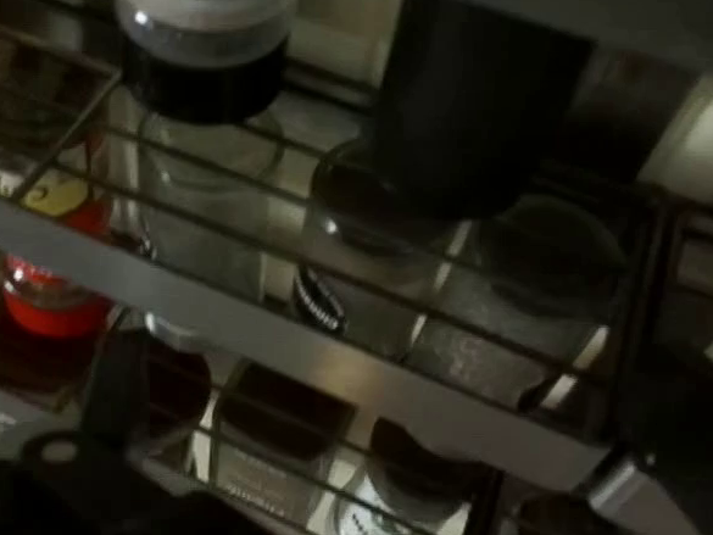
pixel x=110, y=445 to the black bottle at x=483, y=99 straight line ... 5 inches
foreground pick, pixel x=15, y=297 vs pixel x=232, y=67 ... Pixel x=232, y=67
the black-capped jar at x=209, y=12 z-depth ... 8 inches
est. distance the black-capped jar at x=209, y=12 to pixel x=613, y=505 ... 6 inches
